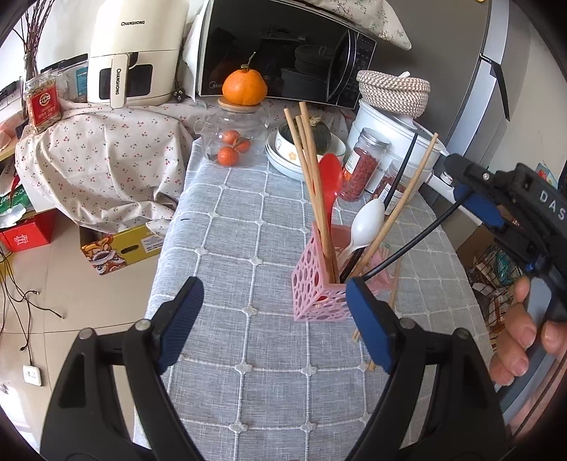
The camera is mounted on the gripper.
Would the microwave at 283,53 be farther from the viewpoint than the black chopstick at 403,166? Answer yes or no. yes
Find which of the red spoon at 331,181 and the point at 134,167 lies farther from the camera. the point at 134,167
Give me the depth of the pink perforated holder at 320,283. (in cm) roughly 18.1 cm
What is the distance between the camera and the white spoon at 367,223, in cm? roughly 20.3 cm
